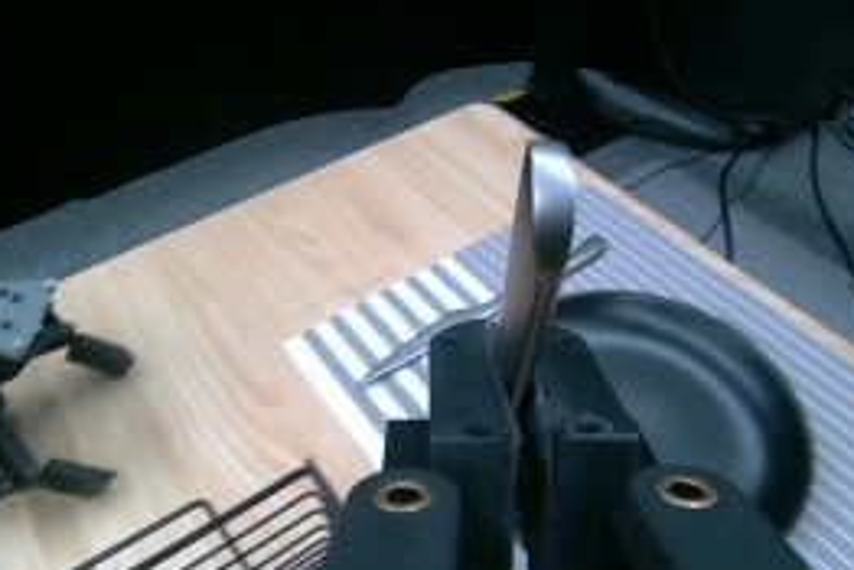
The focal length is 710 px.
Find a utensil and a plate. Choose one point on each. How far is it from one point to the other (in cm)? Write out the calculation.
Utensil: at (392, 363), depth: about 49.1 cm
Plate: at (705, 392), depth: about 45.7 cm
Offset across the image: about 20.5 cm
Depth offset = 49.1 - 45.7 = 3.4 cm
Distance = sqrt(offset across the image^2 + depth offset^2) = sqrt(20.5^2 + 3.4^2) = 20.8 cm
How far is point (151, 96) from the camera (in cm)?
137.1
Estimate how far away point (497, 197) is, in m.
0.614
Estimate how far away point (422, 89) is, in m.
1.822
